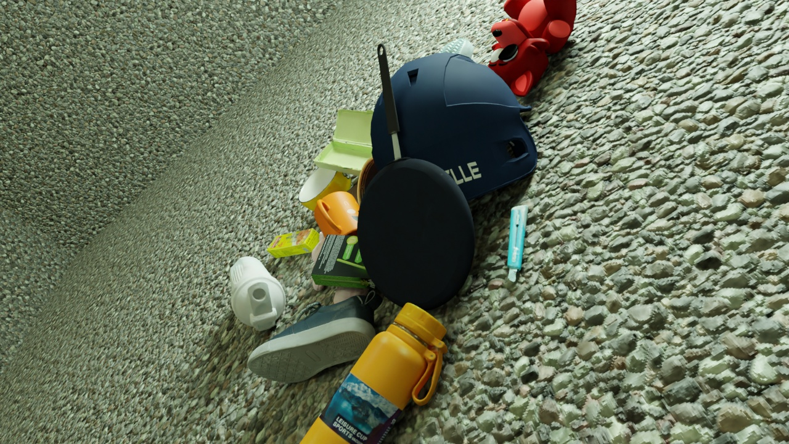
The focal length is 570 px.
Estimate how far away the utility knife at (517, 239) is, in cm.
70.7
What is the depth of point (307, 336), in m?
0.780
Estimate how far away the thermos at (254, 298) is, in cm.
107.8
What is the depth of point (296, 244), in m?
1.145
